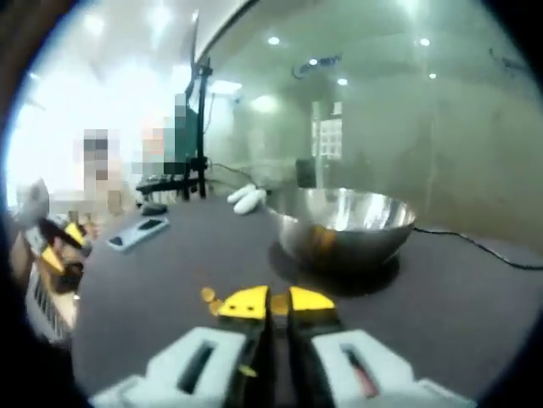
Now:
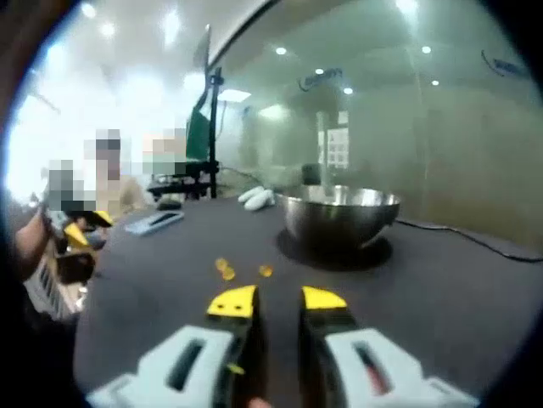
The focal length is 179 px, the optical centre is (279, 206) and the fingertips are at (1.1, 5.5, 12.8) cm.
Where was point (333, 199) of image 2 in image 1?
[335, 207]
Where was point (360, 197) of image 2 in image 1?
[365, 204]
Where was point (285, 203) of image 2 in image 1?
[279, 221]
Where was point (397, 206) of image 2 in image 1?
[411, 226]
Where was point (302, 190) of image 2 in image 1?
[297, 198]
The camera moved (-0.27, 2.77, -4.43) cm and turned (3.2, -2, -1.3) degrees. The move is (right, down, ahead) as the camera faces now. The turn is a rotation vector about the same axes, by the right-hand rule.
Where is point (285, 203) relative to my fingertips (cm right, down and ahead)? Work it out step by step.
Match in image 1: (279, 221)
Lens distortion: small
With the camera's turn undone = (279, 221) rotated by (-3.2, 2, 1.3) degrees = (285, 231)
Parallax in y = 231 − 203 = 28 px
Pixels from centre = 231 − 206 = 25 px
Depth = (focal length × move down − pixels from centre × move ahead) ÷ parallax = (179 × 2.77 − 25 × (-4.43)) ÷ 28 = (495.83 − (-110.75)) ÷ 28 = 606.58 ÷ 28 = 21.7 cm
Right of the camera = (x − centre x) × depth ÷ focal length = (285 − 279) × 21.7 ÷ 179 = 0.7 cm
Down from the camera = (y − centre y) × depth ÷ focal length = (203 − 206) × 21.7 ÷ 179 = -0.4 cm
Offset = (right, down, depth) − fingertips = (0.7, -0.4, 21.7) − (1.1, 5.5, 12.8) = (-0.4, -5.9, 8.9) cm
Between the fingers? no
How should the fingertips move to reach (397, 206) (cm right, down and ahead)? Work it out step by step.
Match in image 1: (411, 226)
Lens distortion: too large to triangulate
Estimated depth ≈ 19.0 cm
Right of the camera ≈ 14.8 cm
Down from the camera ≈ 0.0 cm
Offset = (right, down, depth) − fingertips = (14.8, 0.0, 19.0) − (1.1, 5.5, 12.8) = (13.7, -5.5, 6.2) cm
Between the fingers? no
